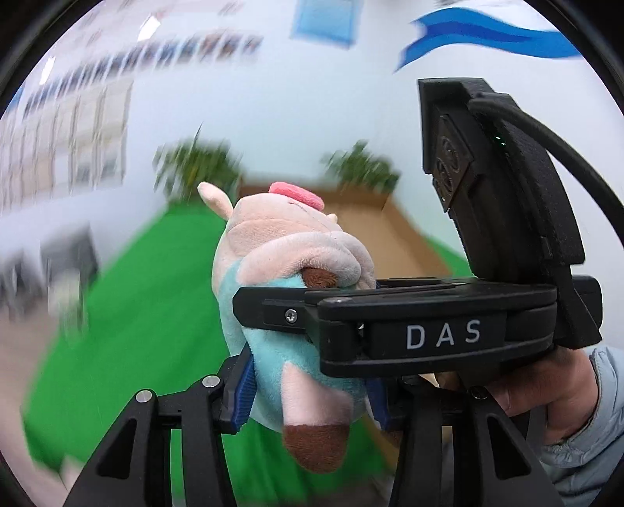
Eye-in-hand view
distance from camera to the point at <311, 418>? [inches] 3.3 inches
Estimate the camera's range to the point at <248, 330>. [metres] 0.106 metres
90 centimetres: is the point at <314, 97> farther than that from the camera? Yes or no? yes
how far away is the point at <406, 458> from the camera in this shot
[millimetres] 43 millimetres
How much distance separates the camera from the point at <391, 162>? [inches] 54.7 inches
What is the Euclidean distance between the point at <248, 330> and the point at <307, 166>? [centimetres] 158.3 centimetres
